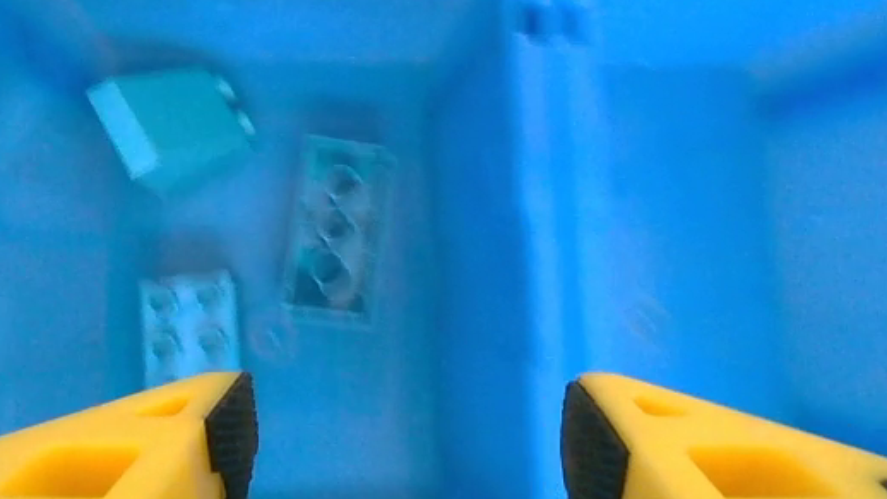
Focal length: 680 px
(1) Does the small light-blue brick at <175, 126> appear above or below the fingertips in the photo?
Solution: Above.
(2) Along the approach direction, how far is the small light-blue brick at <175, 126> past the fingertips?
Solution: 0.140 metres.
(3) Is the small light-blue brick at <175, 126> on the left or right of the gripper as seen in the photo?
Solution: Left.
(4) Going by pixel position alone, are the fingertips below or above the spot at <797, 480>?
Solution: Above.
